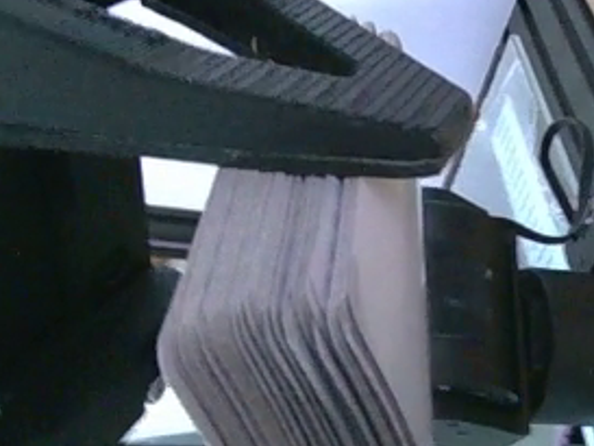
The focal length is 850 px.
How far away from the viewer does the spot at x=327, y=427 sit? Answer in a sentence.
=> From the viewpoint of this photo, the spot at x=327, y=427 is 8.3 centimetres away.
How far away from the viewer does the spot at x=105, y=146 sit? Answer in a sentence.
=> From the viewpoint of this photo, the spot at x=105, y=146 is 10.3 centimetres away.
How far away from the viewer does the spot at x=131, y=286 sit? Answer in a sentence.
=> From the viewpoint of this photo, the spot at x=131, y=286 is 18.5 centimetres away.
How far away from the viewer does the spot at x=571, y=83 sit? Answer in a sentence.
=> From the viewpoint of this photo, the spot at x=571, y=83 is 46.1 centimetres away.
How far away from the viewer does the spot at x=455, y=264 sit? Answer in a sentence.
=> From the viewpoint of this photo, the spot at x=455, y=264 is 29.0 centimetres away.
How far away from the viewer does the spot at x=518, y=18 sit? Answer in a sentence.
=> From the viewpoint of this photo, the spot at x=518, y=18 is 55.7 centimetres away.
